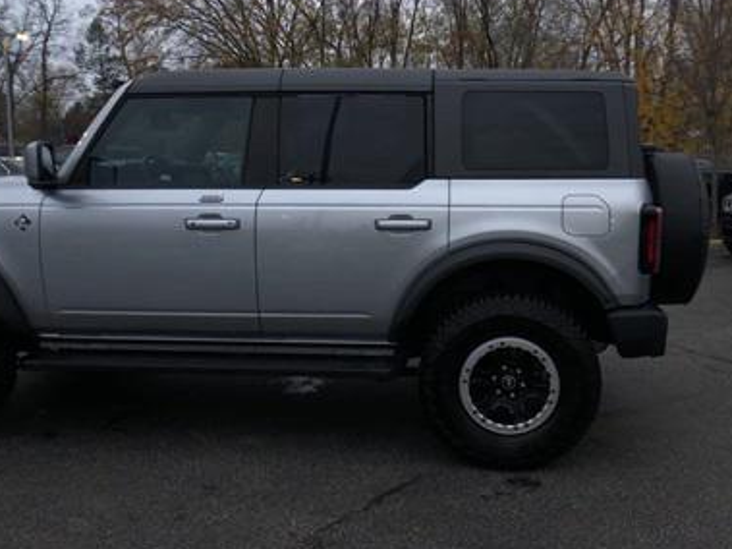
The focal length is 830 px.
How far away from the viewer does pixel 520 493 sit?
3957 millimetres

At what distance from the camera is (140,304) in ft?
14.9

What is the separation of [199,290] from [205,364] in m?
0.39

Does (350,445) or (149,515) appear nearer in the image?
(149,515)

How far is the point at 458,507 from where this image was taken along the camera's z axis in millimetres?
3817

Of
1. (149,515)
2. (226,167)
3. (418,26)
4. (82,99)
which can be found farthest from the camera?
(82,99)

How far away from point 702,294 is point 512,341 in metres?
6.42

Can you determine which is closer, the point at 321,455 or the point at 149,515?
the point at 149,515

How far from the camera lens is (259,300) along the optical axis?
4.41 meters

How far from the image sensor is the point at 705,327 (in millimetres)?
7819

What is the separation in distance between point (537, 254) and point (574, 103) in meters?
0.83

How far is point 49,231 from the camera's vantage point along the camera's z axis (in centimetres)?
456

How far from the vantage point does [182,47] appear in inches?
1348

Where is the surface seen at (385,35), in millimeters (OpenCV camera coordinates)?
(711, -8467, 29643)

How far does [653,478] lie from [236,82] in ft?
9.89

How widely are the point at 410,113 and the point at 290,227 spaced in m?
0.87

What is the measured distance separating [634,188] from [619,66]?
18.9 metres

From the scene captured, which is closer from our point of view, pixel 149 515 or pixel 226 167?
pixel 149 515

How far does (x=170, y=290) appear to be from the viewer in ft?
14.7

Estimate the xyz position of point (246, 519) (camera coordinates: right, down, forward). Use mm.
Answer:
(-526, 1083, 3723)

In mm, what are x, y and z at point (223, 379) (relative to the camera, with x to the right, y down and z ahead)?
(-1024, 761, 6097)

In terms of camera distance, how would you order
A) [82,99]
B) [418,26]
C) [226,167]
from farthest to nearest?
1. [82,99]
2. [418,26]
3. [226,167]

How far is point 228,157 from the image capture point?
4.51 metres
